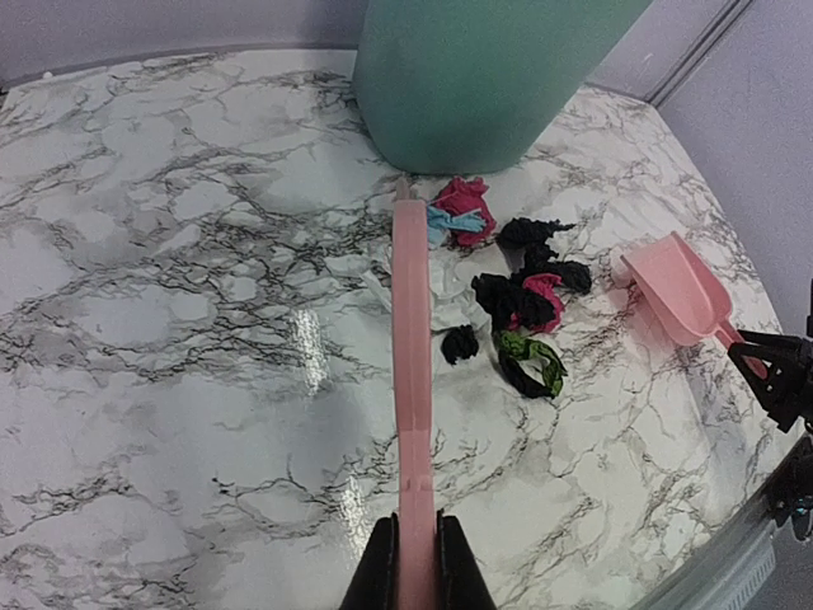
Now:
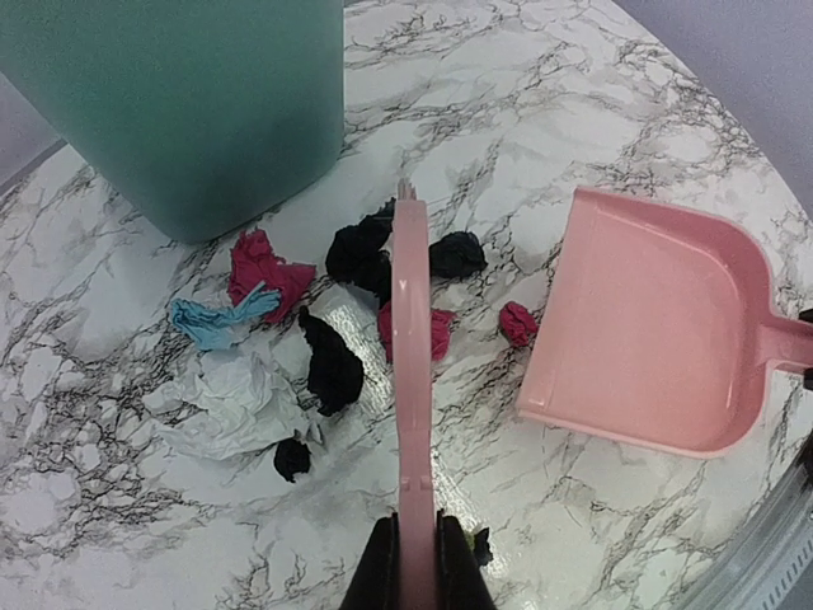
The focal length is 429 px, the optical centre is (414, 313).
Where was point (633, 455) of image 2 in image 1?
[668, 429]
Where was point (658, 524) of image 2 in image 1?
[680, 488]
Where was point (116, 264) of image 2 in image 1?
[319, 153]
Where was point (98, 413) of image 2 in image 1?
[269, 255]
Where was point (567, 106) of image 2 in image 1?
[646, 199]
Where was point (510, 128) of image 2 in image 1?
[612, 197]
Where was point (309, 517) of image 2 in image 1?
[458, 399]
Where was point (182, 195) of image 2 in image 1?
[445, 124]
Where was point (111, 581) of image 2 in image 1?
[213, 419]
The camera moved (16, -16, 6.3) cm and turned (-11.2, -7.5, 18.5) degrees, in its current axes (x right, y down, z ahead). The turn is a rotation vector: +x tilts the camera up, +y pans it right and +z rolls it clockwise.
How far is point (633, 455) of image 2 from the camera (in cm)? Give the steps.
In image 1: (668, 429)
Lens distortion: too large to triangulate
Depth by eye ≈ 29.4 cm
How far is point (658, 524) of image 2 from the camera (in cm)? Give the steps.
In image 1: (680, 488)
Lens distortion: too large to triangulate
Depth by eye ≈ 27.8 cm
